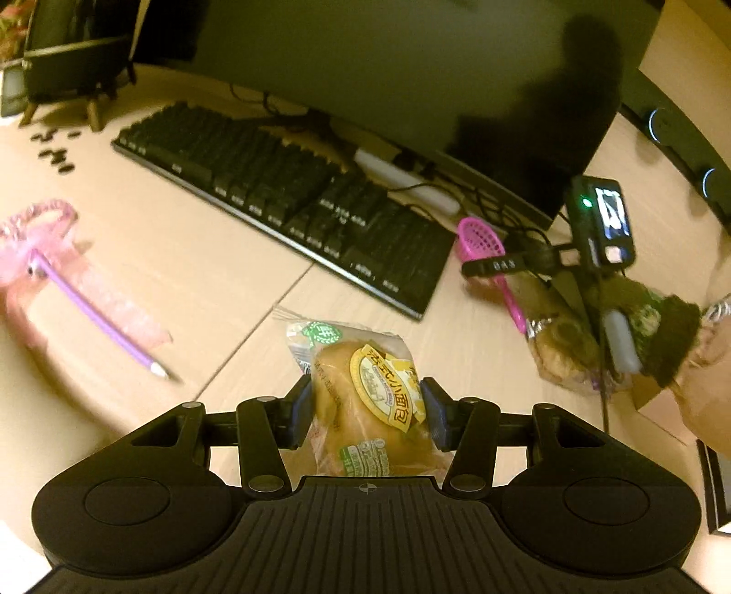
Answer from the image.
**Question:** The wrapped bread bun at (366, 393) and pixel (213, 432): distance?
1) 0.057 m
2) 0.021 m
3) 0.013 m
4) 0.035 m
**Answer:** 1)

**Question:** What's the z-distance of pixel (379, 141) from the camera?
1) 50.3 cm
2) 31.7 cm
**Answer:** 1)

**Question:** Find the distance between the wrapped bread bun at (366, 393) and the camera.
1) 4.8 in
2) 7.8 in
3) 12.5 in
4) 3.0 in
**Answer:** 1)

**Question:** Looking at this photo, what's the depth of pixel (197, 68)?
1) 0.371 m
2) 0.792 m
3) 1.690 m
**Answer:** 1)

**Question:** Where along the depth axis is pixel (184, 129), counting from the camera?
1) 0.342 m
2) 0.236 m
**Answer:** 1)

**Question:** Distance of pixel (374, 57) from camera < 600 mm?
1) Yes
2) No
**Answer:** 1)

